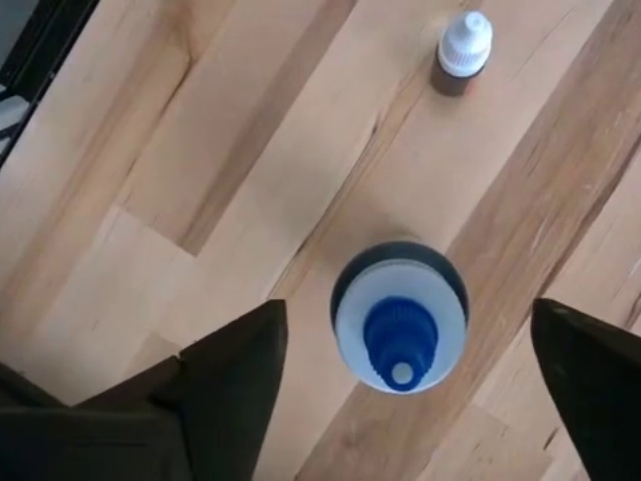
Which direction along each gripper axis, and how far, to get the fingertips on the white cap located at column 466, row 39 (centimeters)? Just the number. Count right and down and forward as positive.
Answer:
2.0, -6.8, 5.9
side-to-side offset of the bottle located at column 398, row 293 from fingertips
Use centimeters. Just the number. Positive means right.
Answer:
-0.5
Work out how far the bottle located at column 398, row 293 is from the camera's viewpoint. Use centimeters. Just the number.
Answer:
8.5
